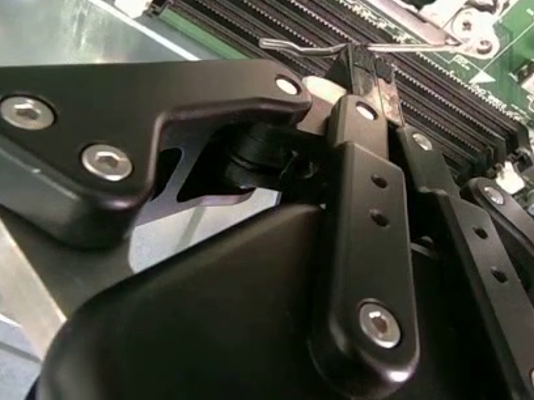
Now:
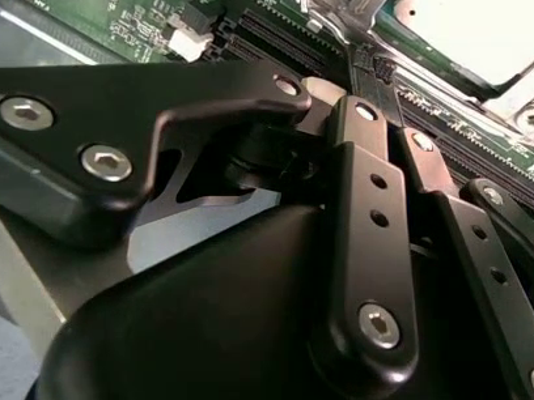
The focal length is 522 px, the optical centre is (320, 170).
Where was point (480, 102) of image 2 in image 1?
[418, 10]
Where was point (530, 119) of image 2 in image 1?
[465, 26]
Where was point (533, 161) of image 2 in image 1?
[473, 73]
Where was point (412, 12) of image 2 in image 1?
out of view
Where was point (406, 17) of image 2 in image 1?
out of view
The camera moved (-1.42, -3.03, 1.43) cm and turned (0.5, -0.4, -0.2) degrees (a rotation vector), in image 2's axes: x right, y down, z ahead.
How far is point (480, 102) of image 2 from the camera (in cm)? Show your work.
In image 1: (418, 10)
Lens distortion: small
Corrected for the turn = (418, 10) rotated by (-0.5, 0.4, 0.2) degrees = (422, 15)
Parallax in y = 15 - 102 = -87 px
Pixels from centre = 15 - 170 = -155 px
Depth = (focal length * move down - pixels from centre * move ahead) / parallax = (522 * (-3.03) - (-155) * 1.43) / (-87) = (-1581.66 - (-221.65)) / (-87) = -1360.01 / (-87) = 15.6 cm
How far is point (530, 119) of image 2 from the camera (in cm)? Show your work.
In image 1: (465, 26)
Lens distortion: small
Corrected for the turn = (465, 26) rotated by (-0.5, 0.4, 0.2) degrees = (469, 31)
Parallax in y = 31 - 119 = -88 px
Pixels from centre = 31 - 170 = -139 px
Depth = (focal length * move down - pixels from centre * move ahead) / parallax = (522 * (-3.03) - (-139) * 1.43) / (-88) = (-1581.66 - (-198.77)) / (-88) = -1382.89 / (-88) = 15.7 cm
